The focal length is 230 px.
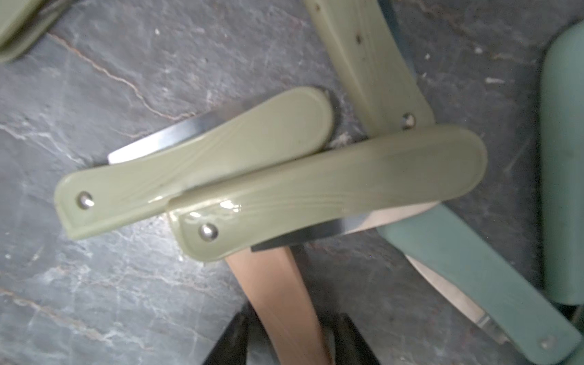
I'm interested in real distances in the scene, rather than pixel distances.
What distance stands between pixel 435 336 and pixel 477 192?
59 millimetres

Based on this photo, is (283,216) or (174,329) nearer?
(283,216)

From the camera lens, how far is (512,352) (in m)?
0.098

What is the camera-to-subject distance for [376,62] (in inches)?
3.05

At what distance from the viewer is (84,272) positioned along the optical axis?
0.089m

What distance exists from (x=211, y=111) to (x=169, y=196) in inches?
1.24

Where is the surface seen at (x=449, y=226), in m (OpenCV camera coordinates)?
(0.059, 0.015, 0.085)

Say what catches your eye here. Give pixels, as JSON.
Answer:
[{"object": "pink knife", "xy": [282, 298]}]

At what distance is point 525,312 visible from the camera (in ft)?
0.299

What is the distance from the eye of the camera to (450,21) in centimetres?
8.3

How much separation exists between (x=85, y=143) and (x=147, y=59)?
1.42 inches

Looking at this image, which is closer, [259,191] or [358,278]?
[259,191]

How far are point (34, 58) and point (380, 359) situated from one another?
0.168 m

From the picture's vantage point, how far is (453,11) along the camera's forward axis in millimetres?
83

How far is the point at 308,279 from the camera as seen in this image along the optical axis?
9.2cm

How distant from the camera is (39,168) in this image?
0.277ft

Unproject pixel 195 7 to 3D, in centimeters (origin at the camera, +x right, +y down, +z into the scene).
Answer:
(-3.3, -5.5, 8.0)
